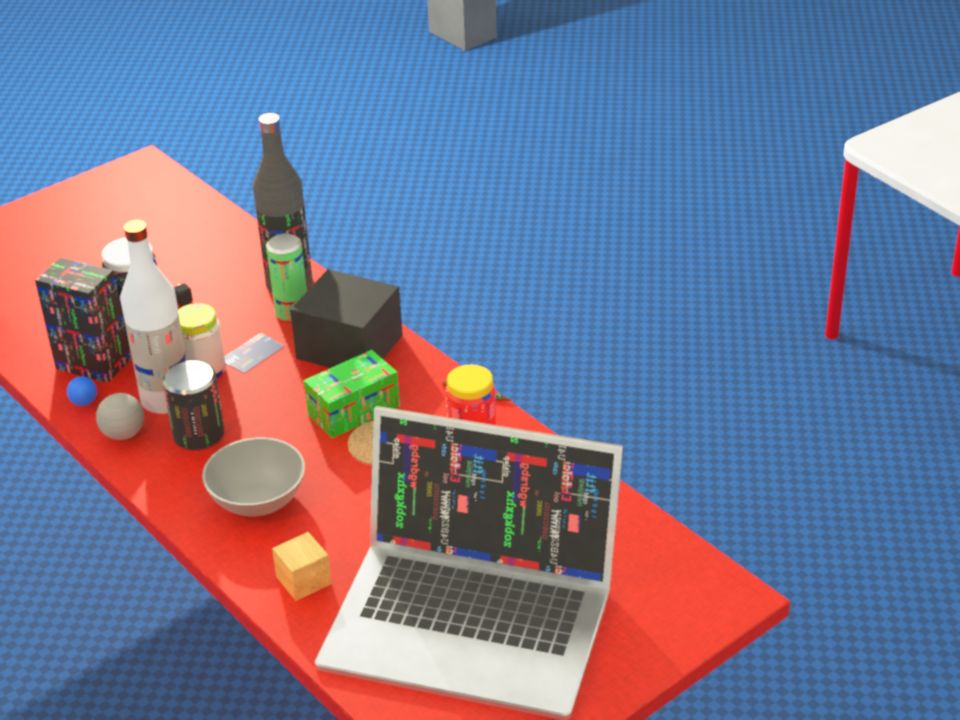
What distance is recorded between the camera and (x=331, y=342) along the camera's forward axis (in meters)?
2.500

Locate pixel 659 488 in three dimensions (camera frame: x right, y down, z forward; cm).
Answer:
(34.0, 24.3, 318.9)

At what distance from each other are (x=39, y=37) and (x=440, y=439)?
3072 mm

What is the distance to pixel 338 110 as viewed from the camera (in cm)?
438.2

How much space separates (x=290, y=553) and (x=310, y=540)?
33 millimetres

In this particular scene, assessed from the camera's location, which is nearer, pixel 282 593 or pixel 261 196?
pixel 282 593

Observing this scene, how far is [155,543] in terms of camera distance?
311.4cm

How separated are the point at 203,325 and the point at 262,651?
706 mm

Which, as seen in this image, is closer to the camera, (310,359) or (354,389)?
(354,389)

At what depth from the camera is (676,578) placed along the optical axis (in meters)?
2.162

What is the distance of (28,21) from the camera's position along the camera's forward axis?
485.3 cm

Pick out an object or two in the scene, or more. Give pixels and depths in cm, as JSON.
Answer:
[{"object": "block", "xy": [302, 566], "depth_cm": 212.6}, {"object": "bowl", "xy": [254, 475], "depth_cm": 233.4}]

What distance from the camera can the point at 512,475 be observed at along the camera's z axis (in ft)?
6.945

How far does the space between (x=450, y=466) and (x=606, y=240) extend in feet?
5.915

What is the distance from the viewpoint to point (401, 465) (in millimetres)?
2156

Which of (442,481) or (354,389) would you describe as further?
(354,389)

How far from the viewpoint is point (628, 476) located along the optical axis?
10.561 ft

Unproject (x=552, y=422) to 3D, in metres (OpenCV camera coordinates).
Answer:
(0.144, 0.124, 3.353)
